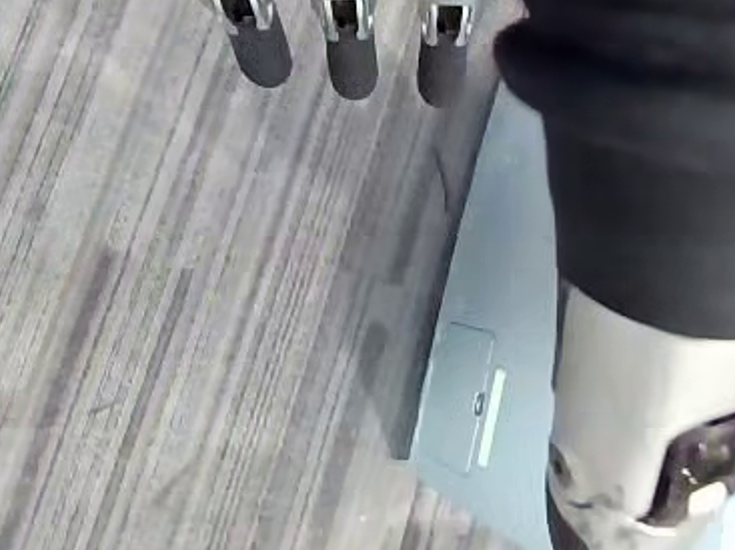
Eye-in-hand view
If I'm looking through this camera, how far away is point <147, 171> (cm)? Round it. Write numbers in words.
Fifty-one centimetres.
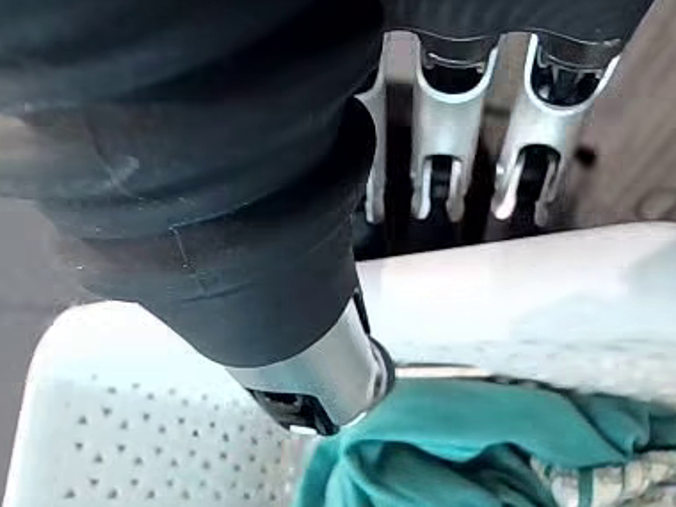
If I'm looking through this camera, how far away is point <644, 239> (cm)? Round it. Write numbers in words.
Ten centimetres.
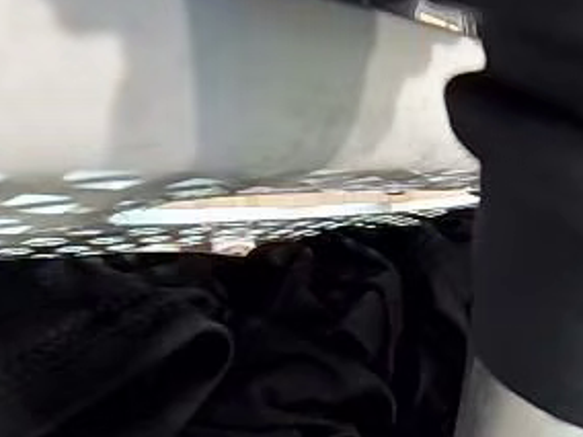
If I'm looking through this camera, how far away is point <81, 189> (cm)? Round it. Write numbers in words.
Eight centimetres.
